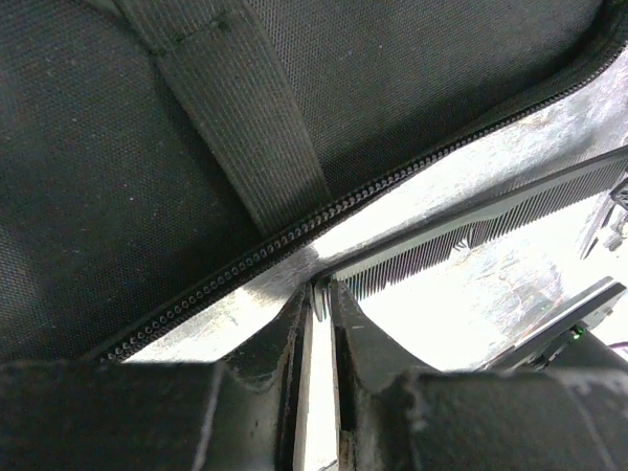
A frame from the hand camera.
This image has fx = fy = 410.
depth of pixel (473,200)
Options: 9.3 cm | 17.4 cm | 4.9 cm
17.4 cm
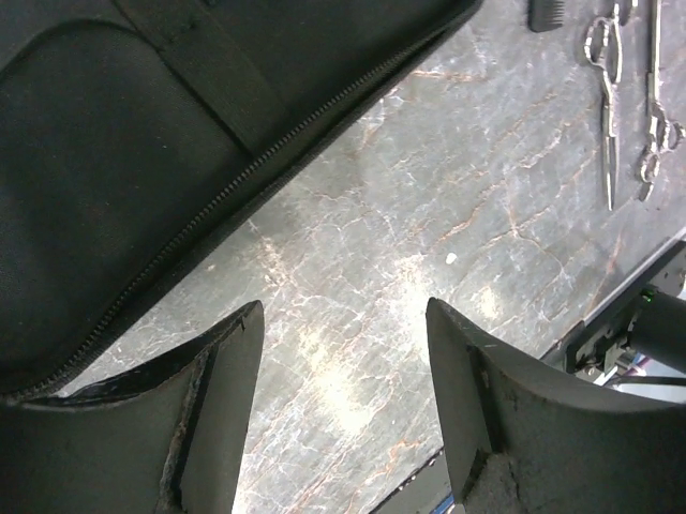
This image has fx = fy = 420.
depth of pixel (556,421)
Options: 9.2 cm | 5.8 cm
5.8 cm
